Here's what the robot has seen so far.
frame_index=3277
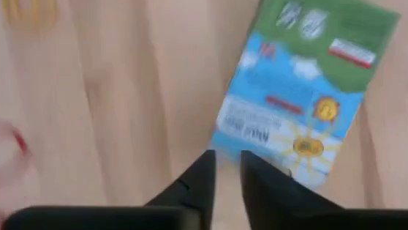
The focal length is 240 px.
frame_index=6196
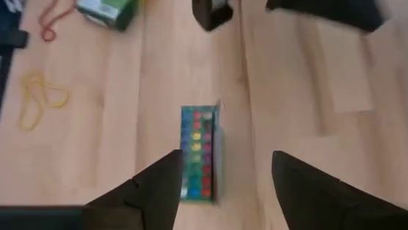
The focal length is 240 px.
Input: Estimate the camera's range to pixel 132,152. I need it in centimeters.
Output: about 28.2cm
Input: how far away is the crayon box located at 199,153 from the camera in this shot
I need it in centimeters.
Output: about 17.0cm
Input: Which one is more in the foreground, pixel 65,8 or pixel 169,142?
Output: pixel 169,142
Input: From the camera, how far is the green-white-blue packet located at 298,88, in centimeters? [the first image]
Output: about 12.8cm
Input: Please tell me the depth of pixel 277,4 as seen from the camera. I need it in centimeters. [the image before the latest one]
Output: about 12.7cm
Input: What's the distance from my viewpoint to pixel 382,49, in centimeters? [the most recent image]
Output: about 27.6cm
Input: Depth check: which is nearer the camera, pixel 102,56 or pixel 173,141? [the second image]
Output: pixel 173,141
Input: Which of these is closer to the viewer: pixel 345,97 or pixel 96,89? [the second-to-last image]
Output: pixel 345,97
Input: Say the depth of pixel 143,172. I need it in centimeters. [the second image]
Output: about 8.1cm
